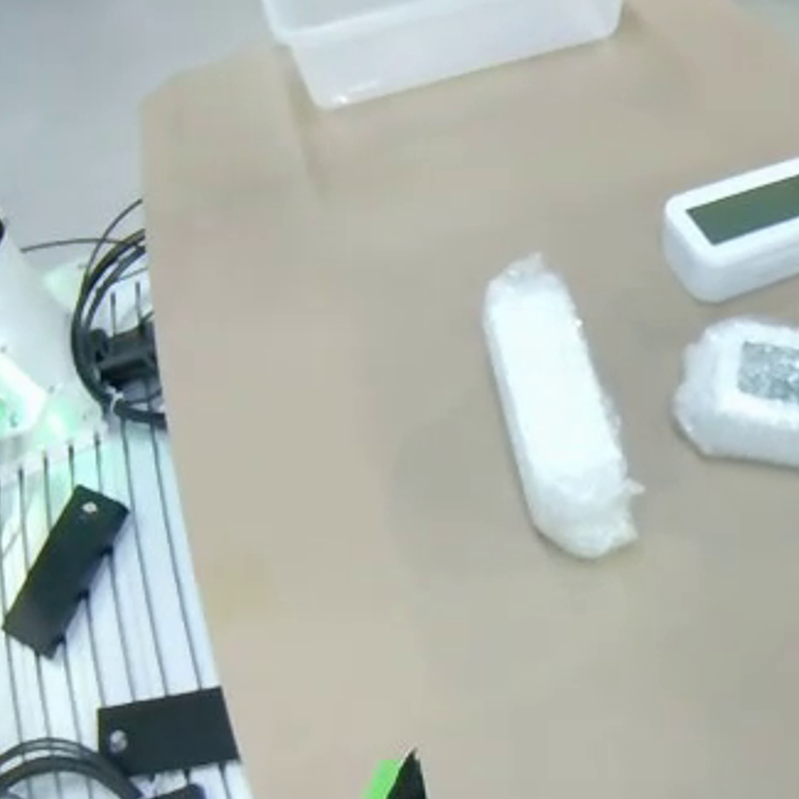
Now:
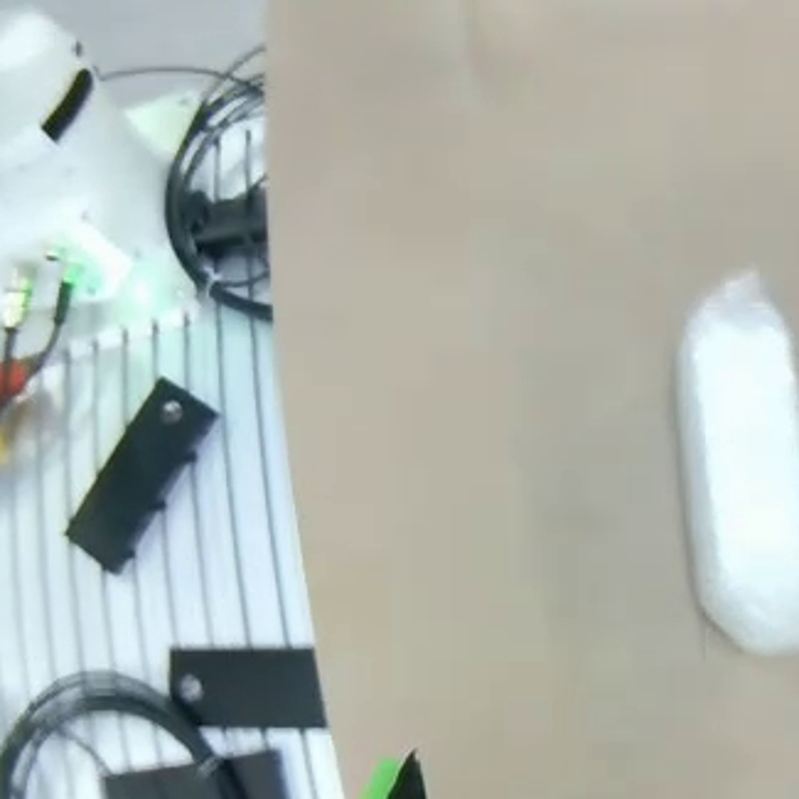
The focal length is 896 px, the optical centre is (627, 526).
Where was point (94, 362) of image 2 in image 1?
[20, 487]
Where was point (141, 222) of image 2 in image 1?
[52, 361]
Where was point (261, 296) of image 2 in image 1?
[158, 407]
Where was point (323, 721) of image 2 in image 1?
[236, 753]
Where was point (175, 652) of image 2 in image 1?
[102, 711]
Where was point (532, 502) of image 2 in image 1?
[383, 481]
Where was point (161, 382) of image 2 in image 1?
[78, 488]
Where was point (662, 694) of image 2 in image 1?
[516, 616]
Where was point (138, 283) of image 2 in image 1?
[53, 413]
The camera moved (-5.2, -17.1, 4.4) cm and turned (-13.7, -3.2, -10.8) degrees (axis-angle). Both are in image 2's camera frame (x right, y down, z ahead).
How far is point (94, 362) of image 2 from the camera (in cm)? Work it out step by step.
Match in image 1: (20, 487)
Lens distortion: too large to triangulate
Estimated depth ≈ 65.1 cm
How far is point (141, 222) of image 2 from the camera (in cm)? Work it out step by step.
Match in image 1: (52, 361)
Lens distortion: too large to triangulate
Estimated depth ≈ 62.9 cm
